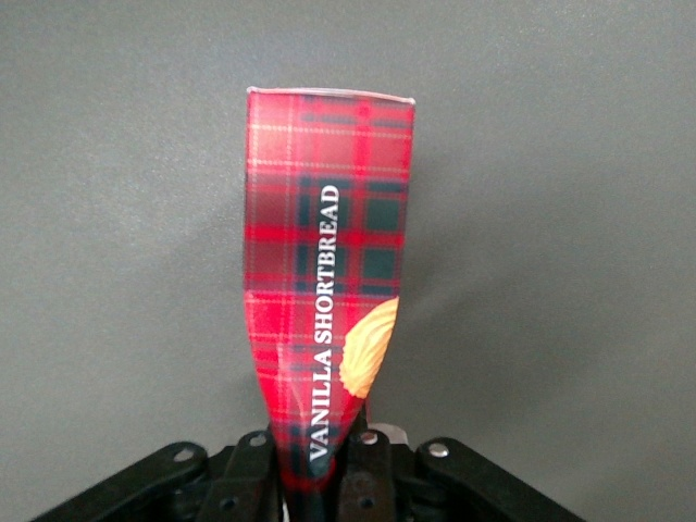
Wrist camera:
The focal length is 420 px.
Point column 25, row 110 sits 18.6 cm from the camera.
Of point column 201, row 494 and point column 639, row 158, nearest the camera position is point column 201, row 494.
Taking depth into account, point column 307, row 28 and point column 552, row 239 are 15.8 cm apart.
